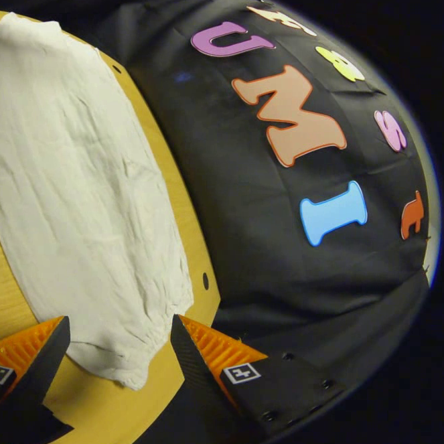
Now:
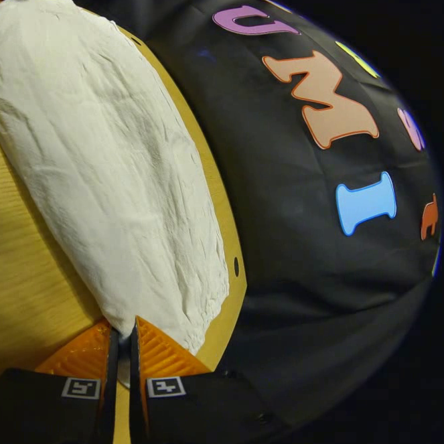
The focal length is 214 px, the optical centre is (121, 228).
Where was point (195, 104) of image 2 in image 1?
[167, 132]
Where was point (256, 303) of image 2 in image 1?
[231, 315]
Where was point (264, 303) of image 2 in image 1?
[239, 314]
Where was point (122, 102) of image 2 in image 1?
[92, 146]
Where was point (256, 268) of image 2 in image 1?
[228, 283]
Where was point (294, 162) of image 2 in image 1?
[259, 182]
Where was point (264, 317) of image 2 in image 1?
[241, 326]
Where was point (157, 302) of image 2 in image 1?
[118, 302]
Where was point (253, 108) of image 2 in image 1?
[221, 133]
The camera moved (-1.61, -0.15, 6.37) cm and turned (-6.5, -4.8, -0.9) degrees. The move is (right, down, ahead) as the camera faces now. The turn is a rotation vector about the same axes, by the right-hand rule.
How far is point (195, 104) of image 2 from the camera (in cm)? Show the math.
Same point in image 1: (167, 132)
Lens distortion: too large to triangulate
Depth ≈ 60.5 cm
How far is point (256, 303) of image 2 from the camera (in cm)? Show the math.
Same point in image 1: (231, 315)
Lens distortion: too large to triangulate
Depth ≈ 61.8 cm
